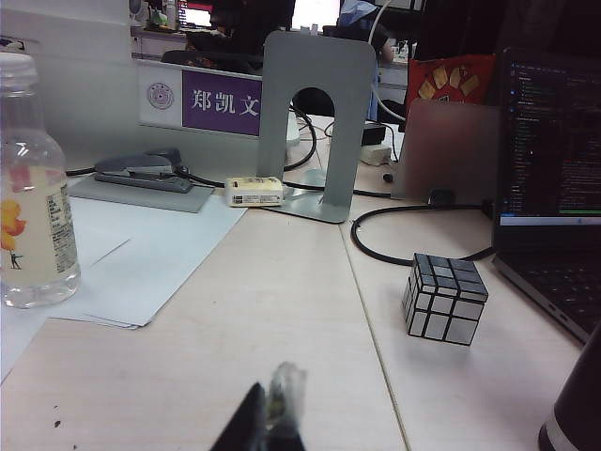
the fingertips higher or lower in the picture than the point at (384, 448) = Higher.
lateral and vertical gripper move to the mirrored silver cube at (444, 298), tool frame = 126 millimeters right / 171 millimeters down.
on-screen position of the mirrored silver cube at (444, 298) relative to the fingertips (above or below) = Above.
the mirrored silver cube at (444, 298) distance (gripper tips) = 311 millimeters.
